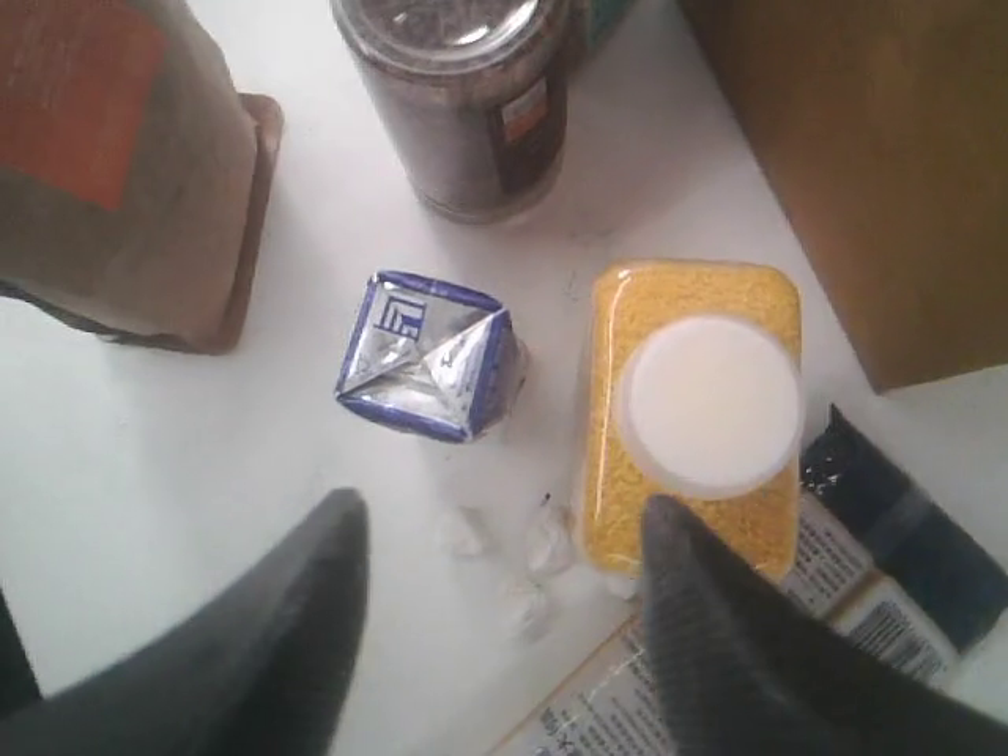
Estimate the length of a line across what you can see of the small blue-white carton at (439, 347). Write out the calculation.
Real span ≈ 4.7 cm
Opposite edges: (412, 434), (460, 285)
Span in the image = √((460 − 412)² + (434 − 285)²) = 157 px
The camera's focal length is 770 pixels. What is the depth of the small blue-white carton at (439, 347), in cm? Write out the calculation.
Depth = focal length × real span ÷ span in the image = 770 × 4.7 ÷ 157 = 23.1 cm
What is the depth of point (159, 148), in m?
0.270
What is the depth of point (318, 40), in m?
0.371
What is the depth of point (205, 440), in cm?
33.6
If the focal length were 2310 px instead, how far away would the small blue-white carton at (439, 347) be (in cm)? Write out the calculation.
Depth = focal length × real span ÷ span in the image = 2310 × 4.7 ÷ 157 = 69.2 cm
